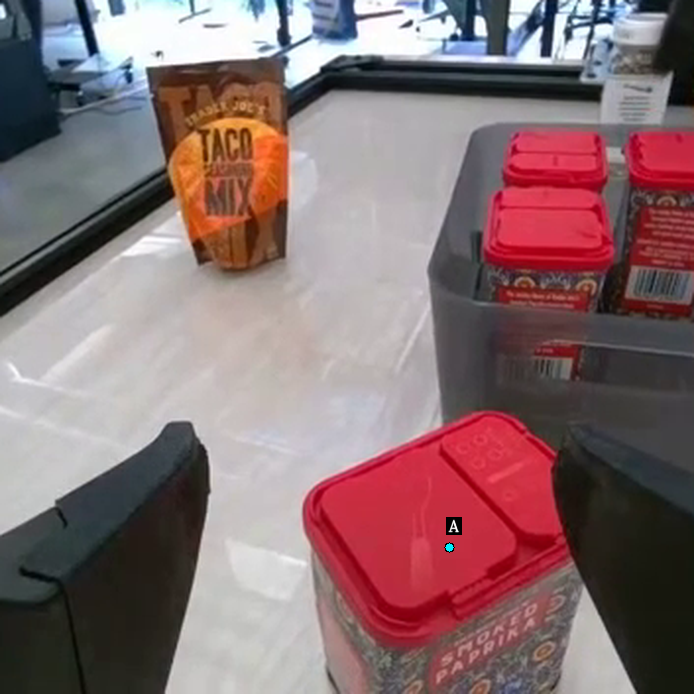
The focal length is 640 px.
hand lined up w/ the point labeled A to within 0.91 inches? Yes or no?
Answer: No
